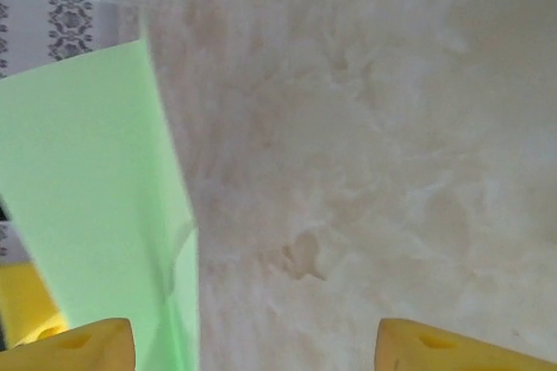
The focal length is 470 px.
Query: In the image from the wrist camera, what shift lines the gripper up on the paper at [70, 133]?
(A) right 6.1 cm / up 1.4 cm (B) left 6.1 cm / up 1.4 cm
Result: B
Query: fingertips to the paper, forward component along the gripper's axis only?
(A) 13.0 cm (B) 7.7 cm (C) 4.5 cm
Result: B
